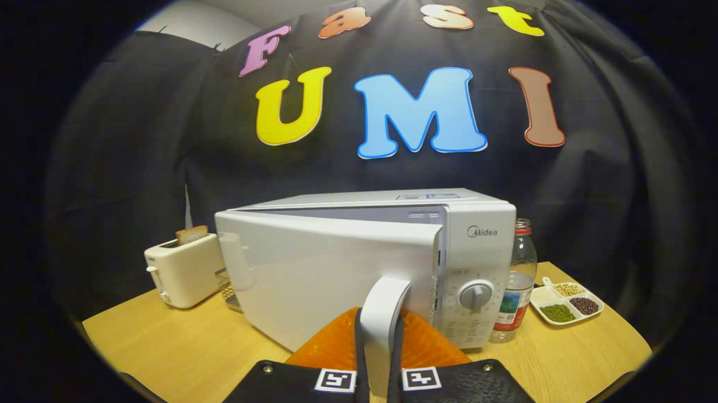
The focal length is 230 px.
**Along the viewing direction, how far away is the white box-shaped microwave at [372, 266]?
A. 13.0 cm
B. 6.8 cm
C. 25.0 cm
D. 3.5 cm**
A

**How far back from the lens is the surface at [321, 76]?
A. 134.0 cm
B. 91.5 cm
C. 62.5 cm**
C

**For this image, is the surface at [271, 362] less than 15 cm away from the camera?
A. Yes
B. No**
A

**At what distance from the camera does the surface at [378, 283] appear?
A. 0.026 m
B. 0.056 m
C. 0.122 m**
C

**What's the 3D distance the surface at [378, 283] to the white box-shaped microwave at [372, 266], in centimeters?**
1.2 cm

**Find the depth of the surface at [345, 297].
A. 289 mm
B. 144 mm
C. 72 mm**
B

